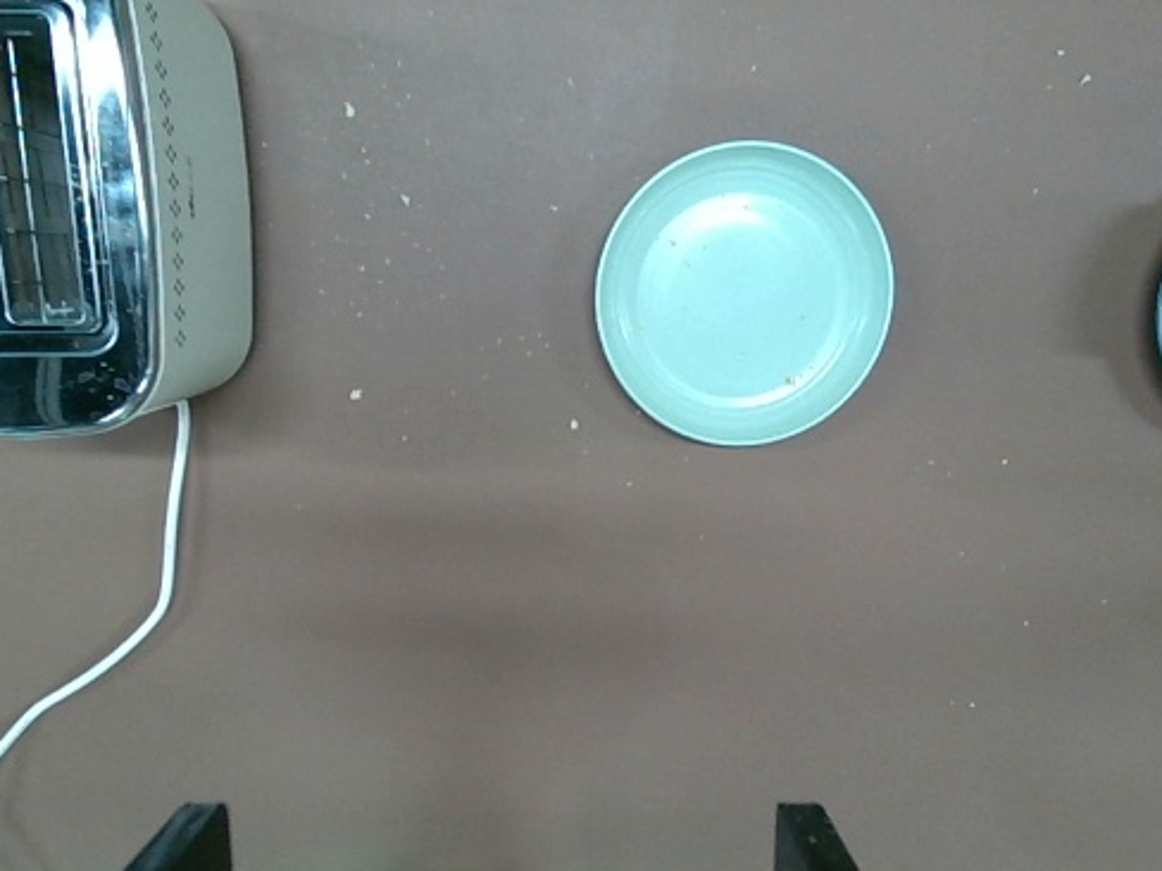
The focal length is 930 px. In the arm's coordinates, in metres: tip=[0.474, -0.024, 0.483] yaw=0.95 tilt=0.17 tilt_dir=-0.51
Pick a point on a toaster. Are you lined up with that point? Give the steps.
Toaster: pixel (25, 136)
Going straight down, the gripper lands at: (535, 388)
Gap right in the picture ≈ -0.241 m
Gap up in the picture ≈ 0.153 m
Picture right, in the arm's axes = (cos(yaw), sin(yaw)) = (cos(0.95), sin(0.95)) = (0.582, 0.813)
Picture up, in the arm's axes = (-sin(yaw), cos(yaw)) = (-0.813, 0.582)
Move = gap right * picture right + gap up * picture up = -0.241 * (0.582, 0.813) + 0.153 * (-0.813, 0.582) = (-0.265, -0.107) m
New position = tip + move = (0.474, -0.024) + (-0.265, -0.107) = (0.209, -0.131) m
Length of the move = sqrt((-0.265)^2 + (-0.107)^2) = 0.286 m
Lined up (within 0.02 m)? 0.286 >= 0.02, so no
